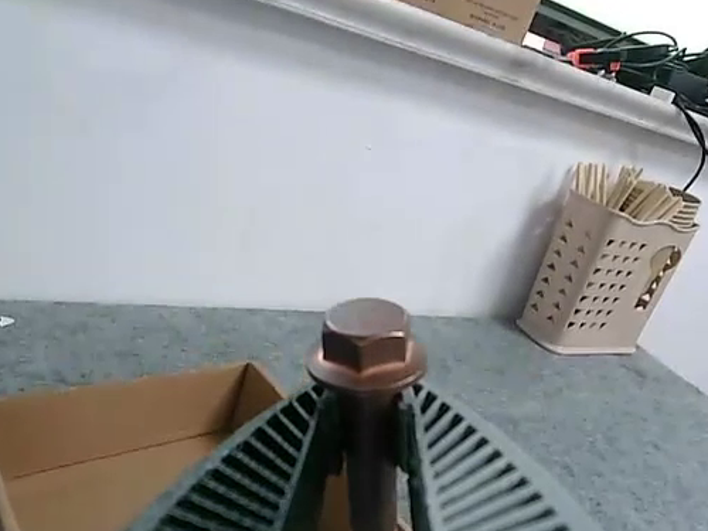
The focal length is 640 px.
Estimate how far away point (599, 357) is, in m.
0.702
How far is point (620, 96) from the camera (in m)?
0.614
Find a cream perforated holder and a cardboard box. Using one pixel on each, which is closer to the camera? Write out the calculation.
Cream perforated holder: pixel (608, 268), depth ≈ 64.2 cm
Cardboard box: pixel (61, 467), depth ≈ 32.6 cm
Compare the depths: 32.6 < 64.2
Closer to the camera: cardboard box
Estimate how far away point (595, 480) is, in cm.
47.4
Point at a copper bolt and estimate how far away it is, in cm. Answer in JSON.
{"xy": [368, 357], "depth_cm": 11.4}
